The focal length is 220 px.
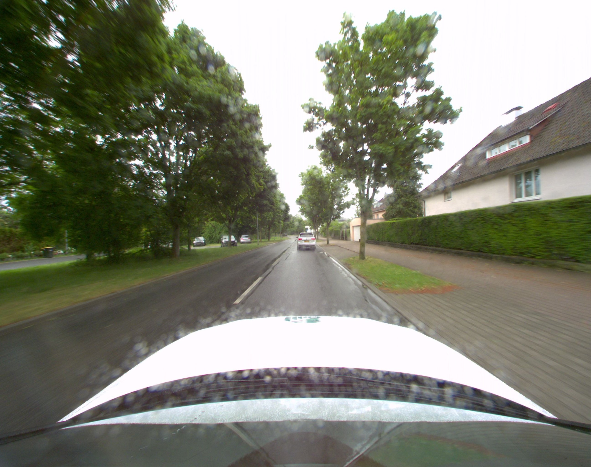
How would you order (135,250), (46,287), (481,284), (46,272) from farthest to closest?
(135,250), (46,272), (46,287), (481,284)

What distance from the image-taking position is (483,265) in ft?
24.6

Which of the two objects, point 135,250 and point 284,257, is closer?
point 284,257

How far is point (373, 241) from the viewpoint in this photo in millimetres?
23074

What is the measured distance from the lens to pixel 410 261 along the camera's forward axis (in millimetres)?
9593

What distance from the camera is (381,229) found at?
21.0 m

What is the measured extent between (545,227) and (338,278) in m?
6.44

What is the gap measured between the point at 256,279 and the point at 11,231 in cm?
2877

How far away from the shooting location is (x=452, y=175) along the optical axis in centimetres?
2053

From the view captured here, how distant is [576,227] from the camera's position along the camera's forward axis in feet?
19.5

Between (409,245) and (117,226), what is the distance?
18.5 metres

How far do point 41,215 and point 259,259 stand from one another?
1160cm

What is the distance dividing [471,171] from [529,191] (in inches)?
192

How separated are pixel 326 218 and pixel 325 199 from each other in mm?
2206

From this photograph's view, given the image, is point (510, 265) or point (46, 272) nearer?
point (510, 265)

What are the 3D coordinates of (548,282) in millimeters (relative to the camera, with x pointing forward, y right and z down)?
(5131, 5782, 1145)

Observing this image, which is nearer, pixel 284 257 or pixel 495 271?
pixel 495 271

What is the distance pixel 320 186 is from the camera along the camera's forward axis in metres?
23.9

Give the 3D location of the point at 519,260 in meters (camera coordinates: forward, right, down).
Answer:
(7.44, 7.41, 0.95)

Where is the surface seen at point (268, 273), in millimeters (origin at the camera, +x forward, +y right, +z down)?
(8429, -1202, 1547)

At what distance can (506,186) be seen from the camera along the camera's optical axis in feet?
46.4

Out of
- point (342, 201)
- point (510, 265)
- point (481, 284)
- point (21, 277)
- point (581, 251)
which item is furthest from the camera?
point (342, 201)

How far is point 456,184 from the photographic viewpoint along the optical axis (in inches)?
699
